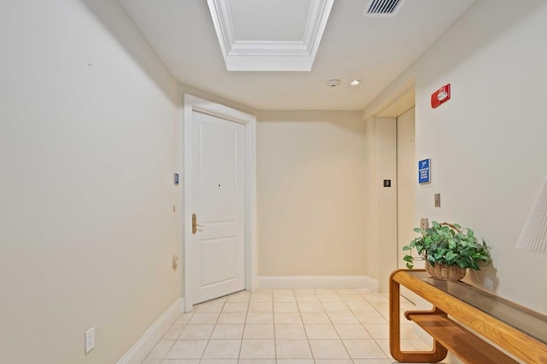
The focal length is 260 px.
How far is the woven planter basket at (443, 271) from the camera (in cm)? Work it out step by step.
Edges: (425, 269), (465, 275)
Real size: about 25.3 cm
Apparent size = sqrt((465 - 425)^2 + (275 - 269)^2) = 40 px
Distance = focal length * real size / apparent size = 260 * 25.3 / 40 = 164.4 cm
